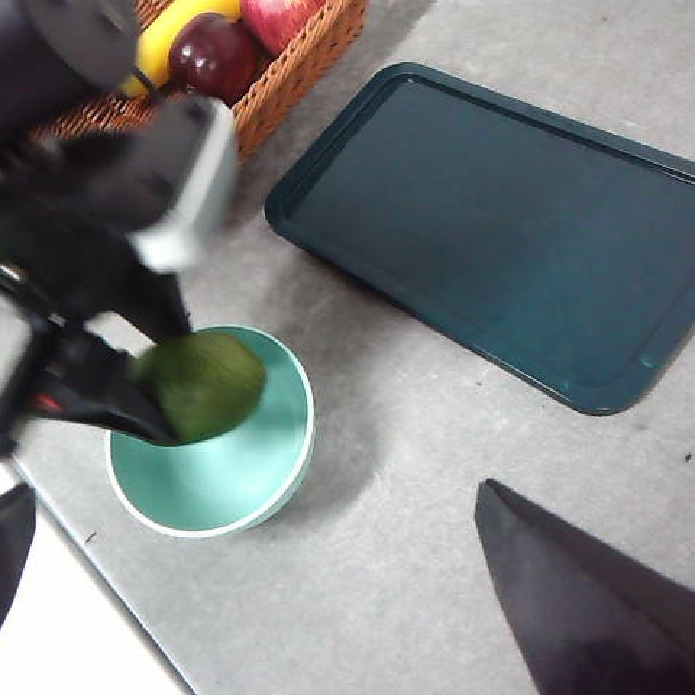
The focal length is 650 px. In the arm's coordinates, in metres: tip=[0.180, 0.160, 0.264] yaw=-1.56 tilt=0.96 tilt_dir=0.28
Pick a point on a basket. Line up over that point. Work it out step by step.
Basket: at (336, 25)
Where the gripper would land: (428, 648)
Gap right in the image ≈ -0.006 m
Gap up in the image ≈ 0.393 m
Image right, in the arm's axes = (cos(yaw), sin(yaw)) = (cos(-1.56), sin(-1.56)) = (0.011, -1.000)
Image up, in the arm's axes = (-sin(yaw), cos(yaw)) = (1.000, 0.011)
Move = gap right × image right + gap up × image up = -0.006 × (0.011, -1.000) + 0.393 × (1.000, 0.011) = (0.393, 0.010) m
Target = tip + move = (0.180, 0.160) + (0.393, 0.010) = (0.573, 0.170) m
Distance to move = √(0.393² + 0.010²) = 0.393 m
Lined up before the move (within 0.02 m)? 0.393 ≥ 0.02, so no
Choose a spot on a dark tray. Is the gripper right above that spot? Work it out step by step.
Dark tray: at (532, 232)
Where the gripper would land: (428, 648)
Gap right in the image ≈ 0.090 m
Gap up in the image ≈ 0.222 m
Image right, in the arm's axes = (cos(yaw), sin(yaw)) = (cos(-1.56), sin(-1.56)) = (0.011, -1.000)
Image up, in the arm's axes = (-sin(yaw), cos(yaw)) = (1.000, 0.011)
Move = gap right × image right + gap up × image up = 0.090 × (0.011, -1.000) + 0.222 × (1.000, 0.011) = (0.223, -0.088) m
Target = tip + move = (0.180, 0.160) + (0.223, -0.088) = (0.403, 0.072) m
Distance to move = √(0.223² + (-0.088)²) = 0.240 m
Lined up (within 0.02 m)? 0.240 ≥ 0.02, so no
